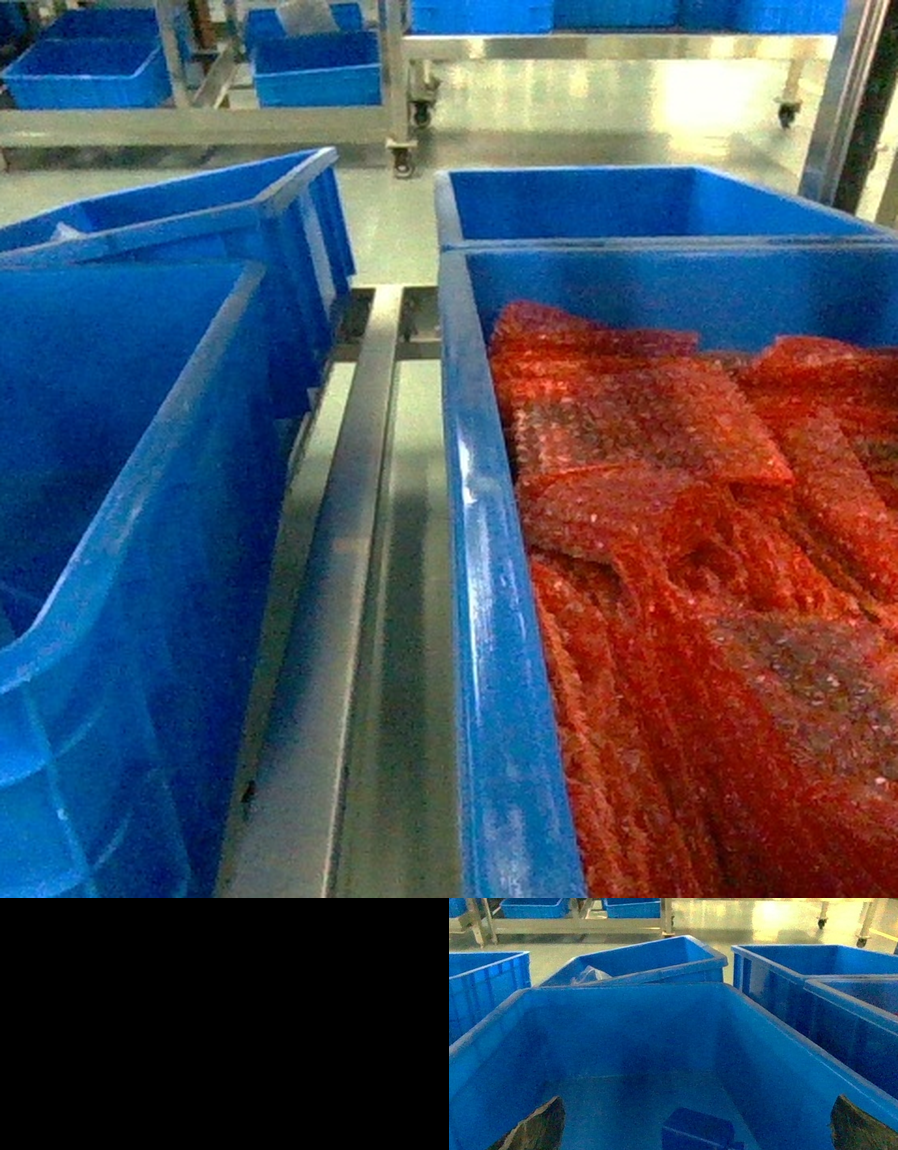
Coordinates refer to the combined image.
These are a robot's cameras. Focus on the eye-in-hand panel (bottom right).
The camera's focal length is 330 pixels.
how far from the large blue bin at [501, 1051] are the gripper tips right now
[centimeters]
The large blue bin at [501, 1051] sits 33.8 centimetres from the gripper's fingertips.
